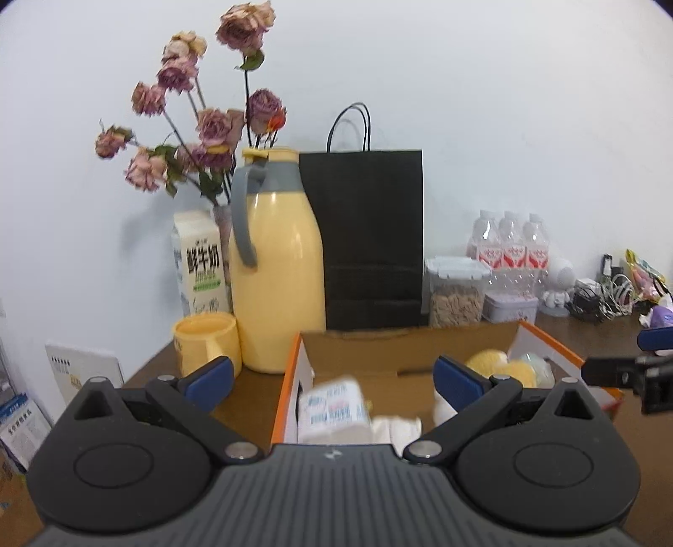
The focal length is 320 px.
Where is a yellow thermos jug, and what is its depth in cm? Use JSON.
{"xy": [273, 273], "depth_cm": 40.7}
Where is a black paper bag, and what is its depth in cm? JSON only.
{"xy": [370, 244], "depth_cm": 54.1}
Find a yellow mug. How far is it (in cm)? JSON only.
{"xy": [206, 341], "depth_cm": 37.2}
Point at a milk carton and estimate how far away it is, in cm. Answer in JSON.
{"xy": [198, 264], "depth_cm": 49.3}
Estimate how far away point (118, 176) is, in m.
0.64
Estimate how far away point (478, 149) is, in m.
0.59
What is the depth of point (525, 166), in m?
0.59
